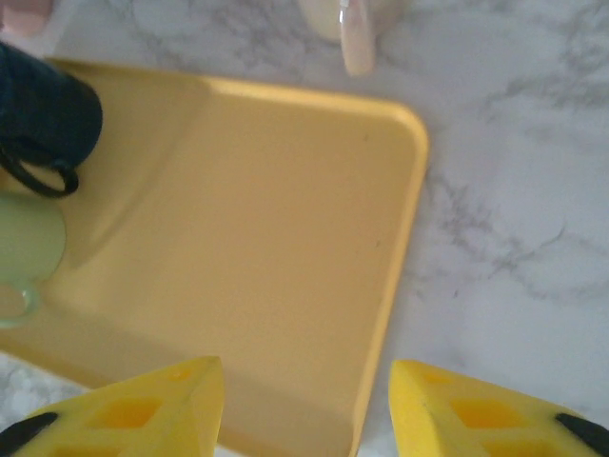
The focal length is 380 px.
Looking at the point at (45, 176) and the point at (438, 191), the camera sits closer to the point at (438, 191).
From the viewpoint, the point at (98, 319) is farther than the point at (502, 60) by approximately 0.063 meters.
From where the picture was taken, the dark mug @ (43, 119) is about 0.285 meters away.
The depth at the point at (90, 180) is 0.333 meters.
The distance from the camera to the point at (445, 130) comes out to 0.261 meters.
